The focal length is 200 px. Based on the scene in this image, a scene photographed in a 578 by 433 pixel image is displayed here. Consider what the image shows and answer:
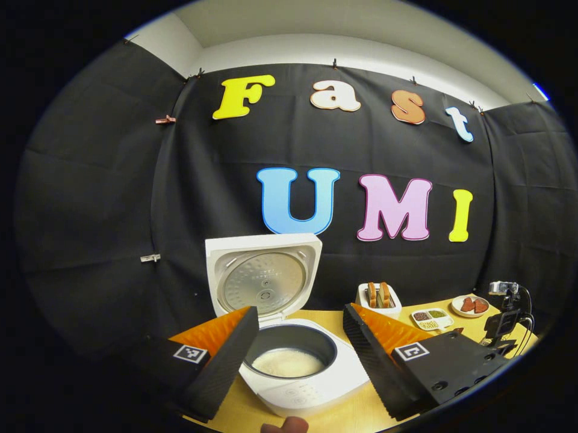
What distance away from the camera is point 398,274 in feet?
2.333

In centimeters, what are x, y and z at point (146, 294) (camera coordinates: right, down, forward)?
(-65.3, 39.4, 62.6)

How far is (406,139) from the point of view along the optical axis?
2.303 feet

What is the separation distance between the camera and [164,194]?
0.757 metres

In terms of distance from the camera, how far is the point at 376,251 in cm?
73.5

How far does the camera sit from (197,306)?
76.9cm

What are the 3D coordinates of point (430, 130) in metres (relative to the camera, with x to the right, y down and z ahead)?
(0.702, -0.494, 0.677)

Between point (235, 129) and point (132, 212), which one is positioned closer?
point (132, 212)

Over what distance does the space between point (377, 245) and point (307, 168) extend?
0.468m

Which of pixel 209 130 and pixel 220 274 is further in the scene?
pixel 209 130

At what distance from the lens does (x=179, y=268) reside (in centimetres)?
76.5

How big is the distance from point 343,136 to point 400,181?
1.069 ft

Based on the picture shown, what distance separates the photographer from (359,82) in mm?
719

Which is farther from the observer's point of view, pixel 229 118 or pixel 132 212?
pixel 229 118

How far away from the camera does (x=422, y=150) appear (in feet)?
2.270

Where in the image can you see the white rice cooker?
(307, 391)

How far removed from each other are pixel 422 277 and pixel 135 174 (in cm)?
138.6

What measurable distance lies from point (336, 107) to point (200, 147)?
0.661m
